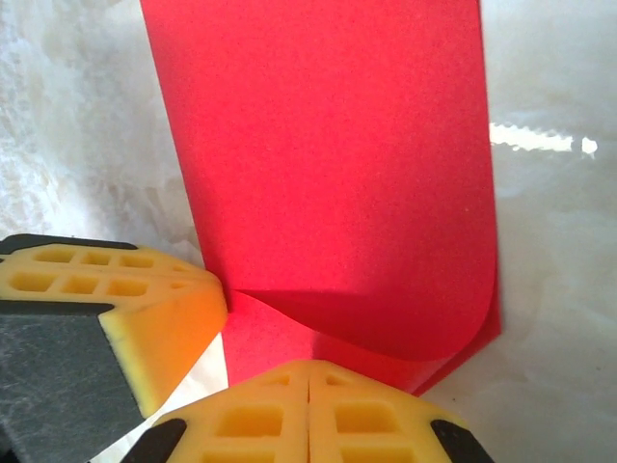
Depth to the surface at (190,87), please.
~0.112 m.

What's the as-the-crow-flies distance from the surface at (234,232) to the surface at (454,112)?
~0.072 m.

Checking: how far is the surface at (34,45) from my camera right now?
~0.186 m.

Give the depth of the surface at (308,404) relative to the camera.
~0.068 m.

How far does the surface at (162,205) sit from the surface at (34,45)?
~0.125 m.

